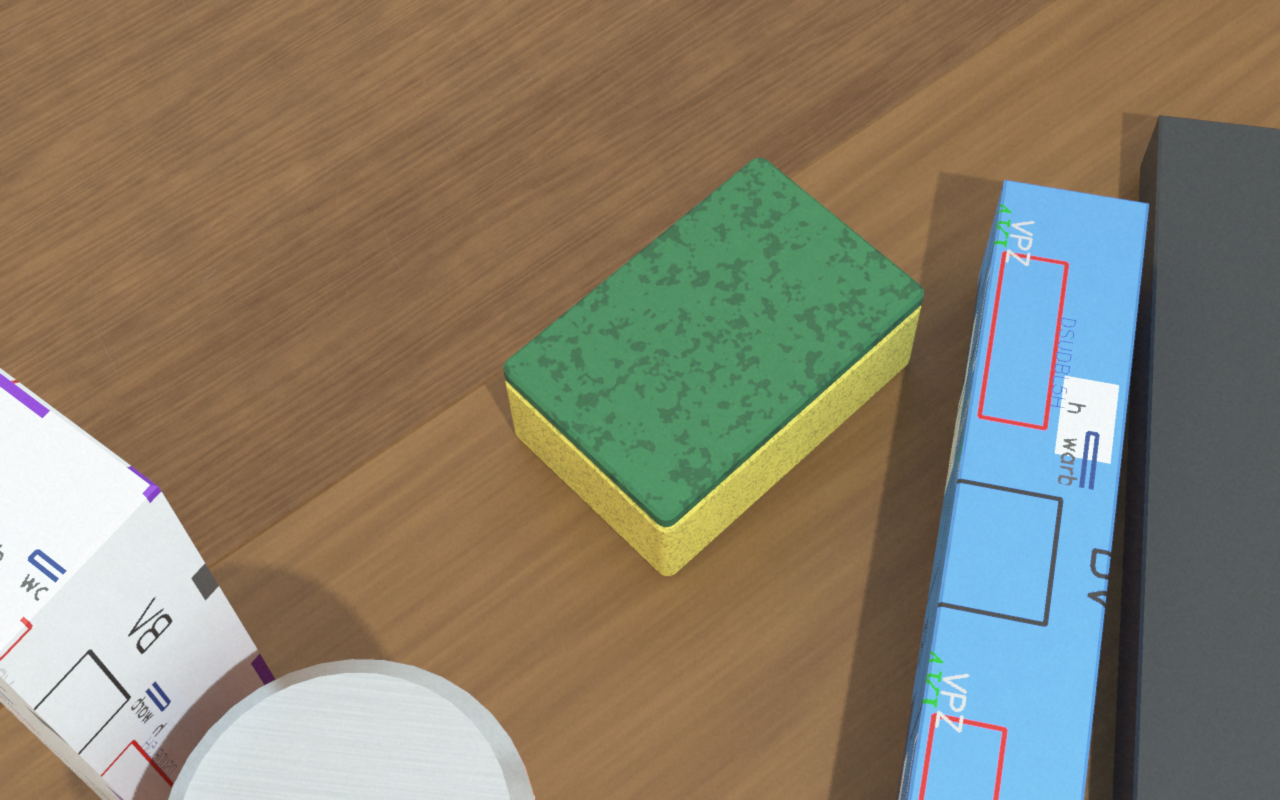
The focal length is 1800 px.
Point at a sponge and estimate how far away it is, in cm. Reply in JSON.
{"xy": [712, 362], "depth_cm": 44.7}
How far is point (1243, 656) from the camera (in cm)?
42.0
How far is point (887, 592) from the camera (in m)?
0.457
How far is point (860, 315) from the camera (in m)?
0.453
